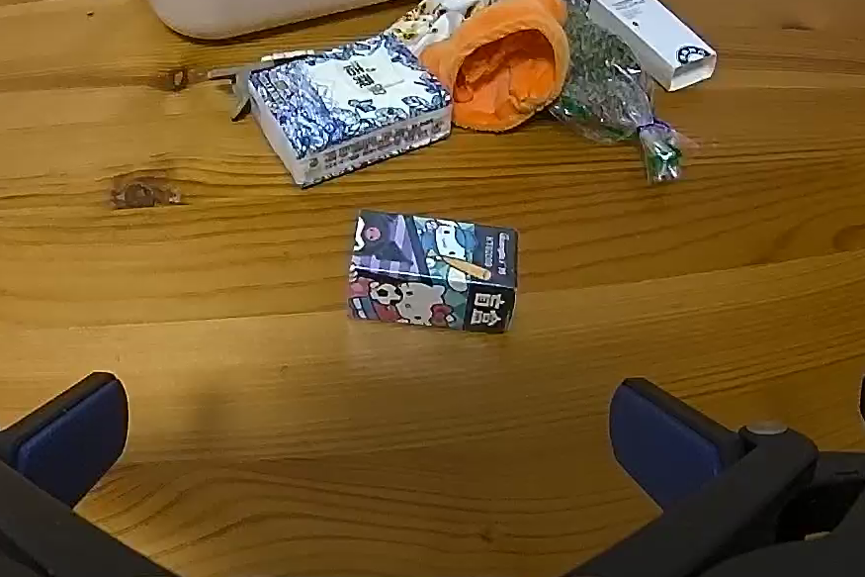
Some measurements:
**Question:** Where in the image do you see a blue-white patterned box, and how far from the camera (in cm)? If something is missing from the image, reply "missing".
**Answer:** (x=352, y=109), 26.2 centimetres

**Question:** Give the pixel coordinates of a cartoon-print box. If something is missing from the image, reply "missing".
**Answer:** (x=433, y=272)

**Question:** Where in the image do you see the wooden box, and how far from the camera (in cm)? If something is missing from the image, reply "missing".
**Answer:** missing

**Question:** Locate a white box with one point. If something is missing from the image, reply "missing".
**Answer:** (x=653, y=35)

